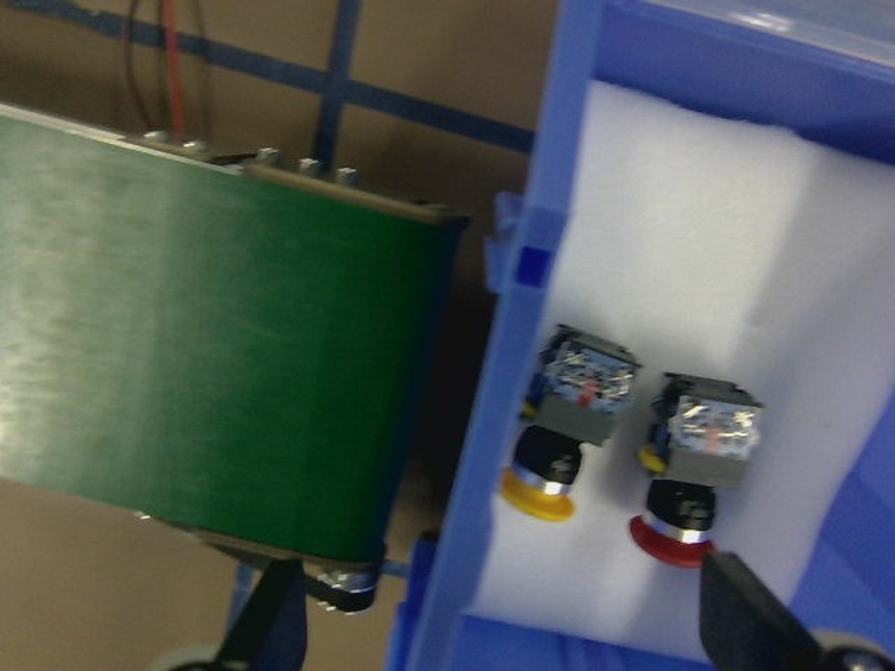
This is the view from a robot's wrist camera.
### Lateral shift needed to align the end effector with the foam? (in cm) Digits only. Count right as positive.
+10.6

### In the wrist camera, up or down from the end effector centerline, how far is the foam? (in cm) Digits only. Count down as positive.
-8.0

### Tell me the distance from the camera to the foam. (in cm) Digits only.
27.6

